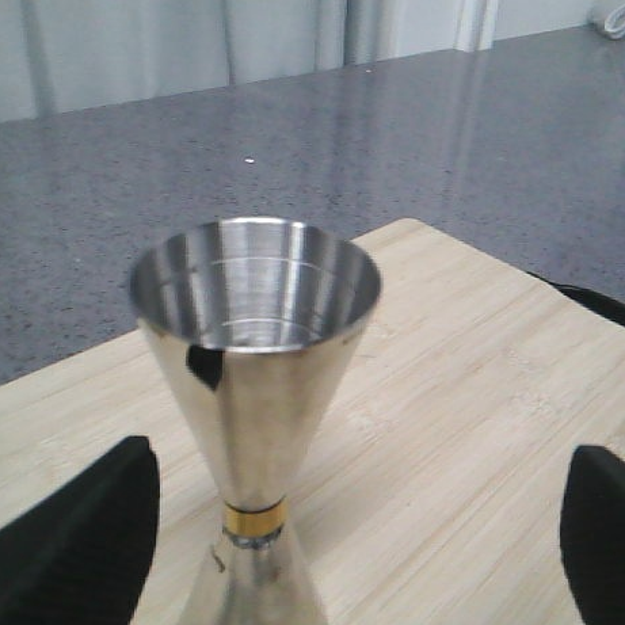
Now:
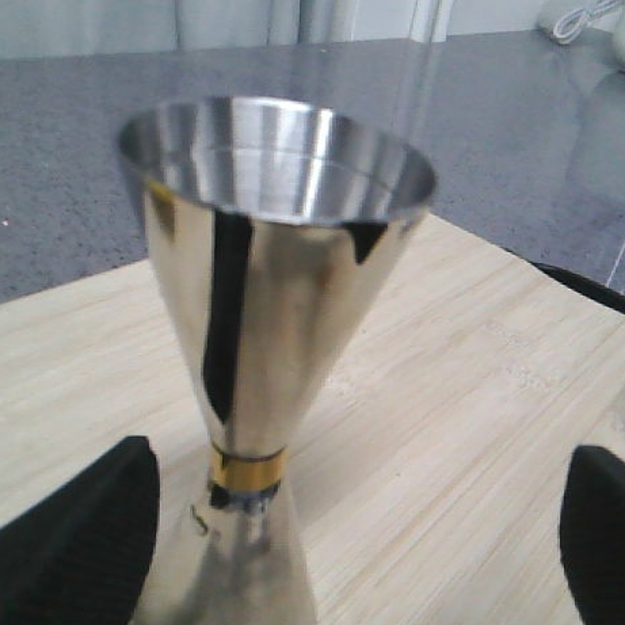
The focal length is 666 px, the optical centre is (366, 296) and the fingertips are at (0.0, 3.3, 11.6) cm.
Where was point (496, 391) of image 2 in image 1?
[508, 419]
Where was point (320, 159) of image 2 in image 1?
[295, 260]
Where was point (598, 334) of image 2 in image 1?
[614, 357]
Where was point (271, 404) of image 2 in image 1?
[264, 471]
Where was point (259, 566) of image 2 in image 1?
[269, 595]
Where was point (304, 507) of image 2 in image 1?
[322, 537]
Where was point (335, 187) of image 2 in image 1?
[310, 283]
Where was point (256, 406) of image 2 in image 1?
[251, 474]
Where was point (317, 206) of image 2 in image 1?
[296, 300]
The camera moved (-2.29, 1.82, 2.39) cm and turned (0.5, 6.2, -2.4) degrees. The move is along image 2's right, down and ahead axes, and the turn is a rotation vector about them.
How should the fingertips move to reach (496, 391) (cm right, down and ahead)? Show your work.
In image 1: (508, 419)
Lens distortion: small
With the camera's turn undone = (508, 419) rotated by (-0.5, -6.2, 2.4) degrees = (429, 427)
Shift in x = 429 − 496 = -67 px
Pixels from centre = 429 − 366 = 63 px
Depth = (focal length × move right − pixels from centre × move ahead) / shift = (666 × (-2.29) − 63 × 2.39) / (-67) = (-1525.14 − 150.57) / (-67) = -1675.71 / (-67) = 25.0 cm
Right of the camera = (x − centre x) × depth / focal length = (496 − 366) × 25.0 / 666 = 4.9 cm
Down from the camera = (y − centre y) × depth / focal length = (391 − 296) × 25.0 / 666 = 3.6 cm
Offset = (right, down, depth) − fingertips = (4.9, 3.6, 25.0) − (0.0, 3.3, 11.6) = (4.9, 0.3, 13.4) cm
Between the fingers? no
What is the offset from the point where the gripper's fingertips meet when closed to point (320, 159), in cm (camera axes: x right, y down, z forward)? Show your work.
In image 1: (295, 260)
Lens distortion: small
With the camera's turn undone = (295, 260) rotated by (-0.5, -6.2, 2.4) degrees = (223, 261)
Shift in y = 261 − 159 = 102 px
Pixels from centre = 261 − 296 = -35 px
Depth = (focal length × move down − pixels from centre × move ahead) / shift = (666 × 1.82 − (-35) × 2.39) / 102 = (1212.12 − (-83.65)) / 102 = 1295.77 / 102 = 12.7 cm
Right of the camera = (x − centre x) × depth / focal length = (320 − 366) × 12.7 / 666 = -0.9 cm
Down from the camera = (y − centre y) × depth / focal length = (159 − 296) × 12.7 / 666 = -2.6 cm
Offset = (right, down, depth) − fingertips = (-0.9, -2.6, 12.7) − (0.0, 3.3, 11.6) = (-0.9, -5.9, 1.1) cm
Between the fingers? no
